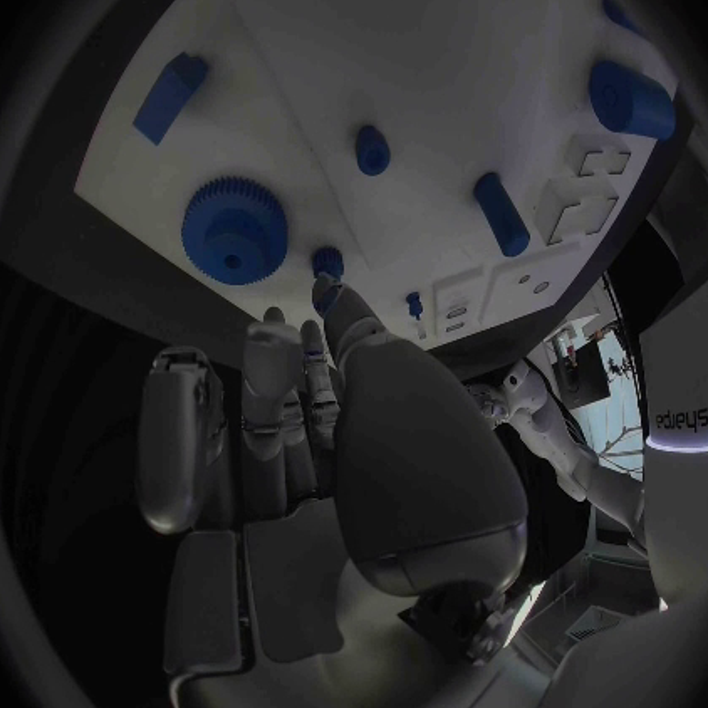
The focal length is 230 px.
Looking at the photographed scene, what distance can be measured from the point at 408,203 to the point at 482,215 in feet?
0.173

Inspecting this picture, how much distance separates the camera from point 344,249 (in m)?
0.150

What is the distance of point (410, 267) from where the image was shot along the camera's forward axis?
6.98 inches

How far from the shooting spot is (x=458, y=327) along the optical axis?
0.284 metres

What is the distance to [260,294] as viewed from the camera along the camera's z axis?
17.1 centimetres

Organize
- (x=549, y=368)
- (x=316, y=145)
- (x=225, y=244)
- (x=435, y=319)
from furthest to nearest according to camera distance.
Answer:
(x=549, y=368) > (x=435, y=319) > (x=225, y=244) > (x=316, y=145)

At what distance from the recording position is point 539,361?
4.031 feet

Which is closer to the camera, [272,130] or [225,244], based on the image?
[272,130]

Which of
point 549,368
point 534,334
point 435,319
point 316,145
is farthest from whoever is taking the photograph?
point 549,368

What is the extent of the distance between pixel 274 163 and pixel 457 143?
0.287 ft

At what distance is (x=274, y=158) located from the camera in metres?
0.090

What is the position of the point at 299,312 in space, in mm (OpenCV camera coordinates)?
(-50, -31, 204)

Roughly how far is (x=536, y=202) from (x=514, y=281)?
0.088 meters

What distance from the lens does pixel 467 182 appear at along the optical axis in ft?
0.326

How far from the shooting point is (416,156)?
0.087 metres

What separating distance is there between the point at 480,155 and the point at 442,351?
1.049 feet

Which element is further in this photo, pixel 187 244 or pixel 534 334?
pixel 534 334

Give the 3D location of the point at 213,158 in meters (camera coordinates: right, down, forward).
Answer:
(-0.067, -0.075, 0.080)

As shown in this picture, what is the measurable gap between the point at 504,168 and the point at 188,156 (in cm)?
16.2

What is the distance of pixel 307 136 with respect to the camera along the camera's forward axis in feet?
0.242

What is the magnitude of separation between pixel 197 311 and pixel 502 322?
0.401m

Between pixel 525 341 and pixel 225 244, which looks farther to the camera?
pixel 525 341

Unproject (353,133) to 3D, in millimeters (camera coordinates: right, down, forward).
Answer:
(-1, -73, 76)
